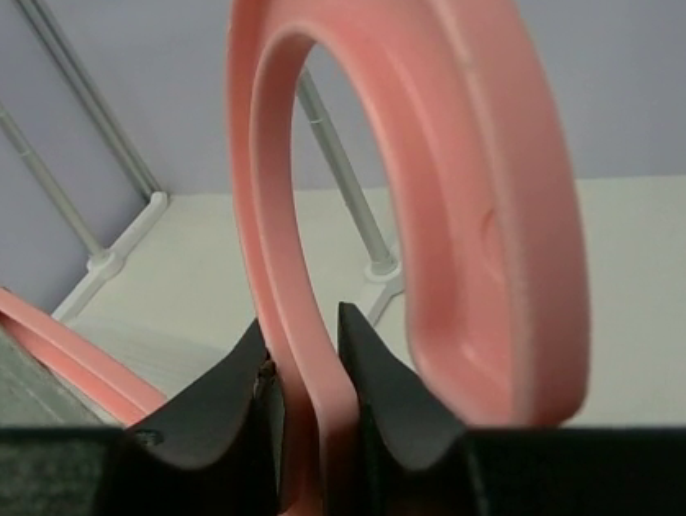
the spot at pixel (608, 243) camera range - 75.7 cm
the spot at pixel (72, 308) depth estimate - 102.4 cm
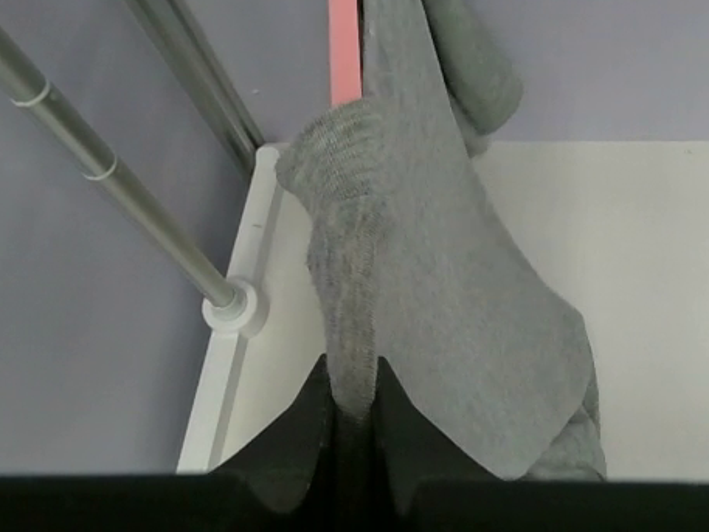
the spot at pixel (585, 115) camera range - 56.6 cm
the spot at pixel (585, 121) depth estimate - 57.2 cm
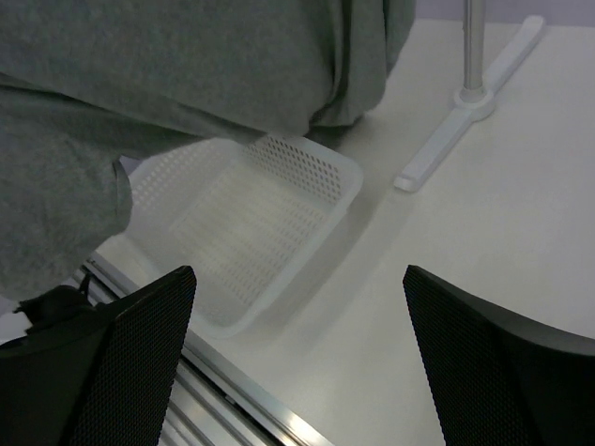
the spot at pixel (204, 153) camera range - 64.0 cm
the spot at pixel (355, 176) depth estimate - 43.2 cm
